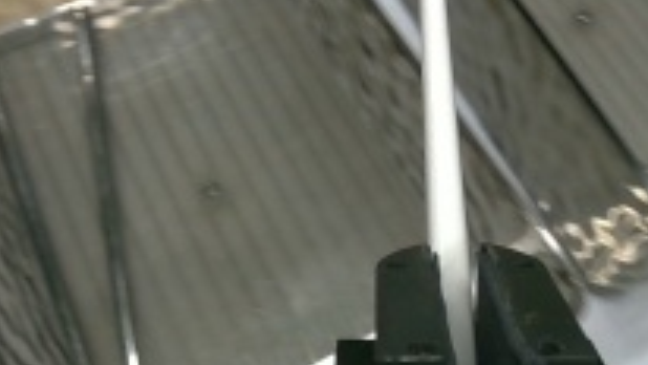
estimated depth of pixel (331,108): 31.1 cm
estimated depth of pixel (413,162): 27.6 cm
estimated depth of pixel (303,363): 25.2 cm
